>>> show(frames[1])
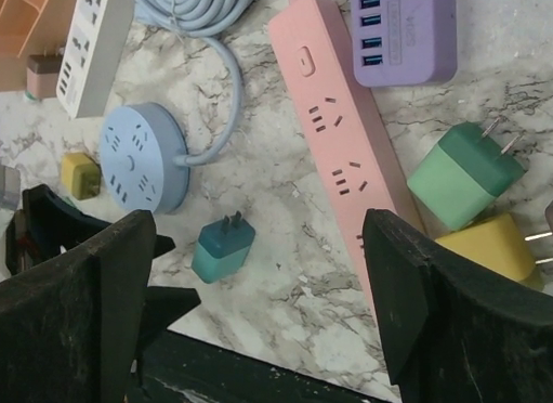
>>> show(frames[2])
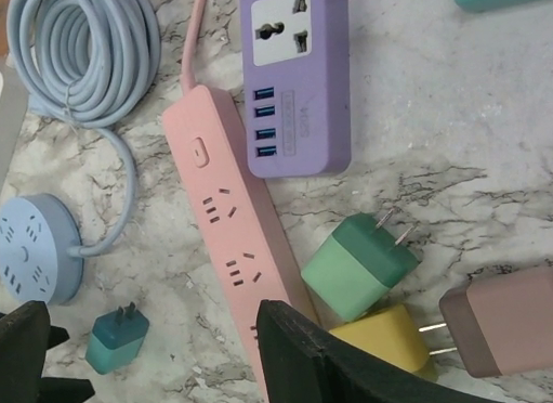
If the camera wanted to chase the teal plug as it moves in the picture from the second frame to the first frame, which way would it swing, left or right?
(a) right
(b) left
a
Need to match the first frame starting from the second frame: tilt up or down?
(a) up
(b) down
b
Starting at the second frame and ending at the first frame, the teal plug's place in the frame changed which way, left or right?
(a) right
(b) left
a
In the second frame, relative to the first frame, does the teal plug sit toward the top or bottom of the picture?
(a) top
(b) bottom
b
